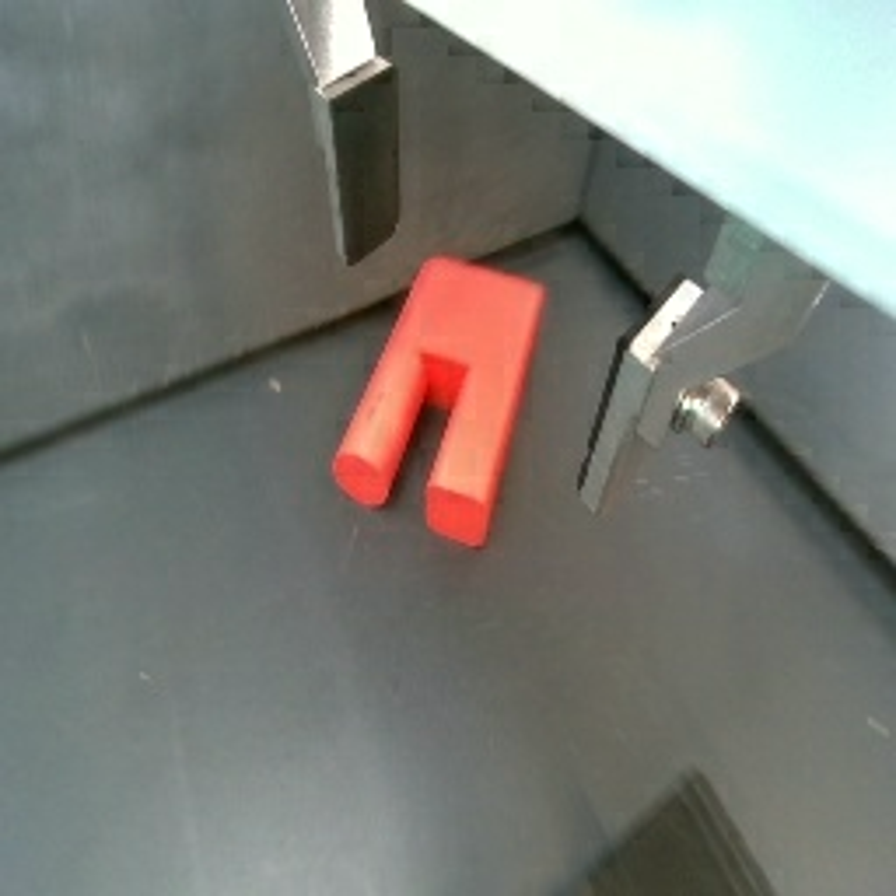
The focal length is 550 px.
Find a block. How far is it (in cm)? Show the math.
Position in the image: (463, 344)
Edges: (374, 375), (511, 416)
Size in the image = sqrt((511 - 374)**2 + (416 - 375)**2) = 143 px
Actual size ~ 5.8 cm
Depth = focal length * actual size / size in the image = 550 * 5.8 / 143 = 22.3 cm
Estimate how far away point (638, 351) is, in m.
0.107
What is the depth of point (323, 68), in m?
0.143
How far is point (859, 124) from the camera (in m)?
0.056
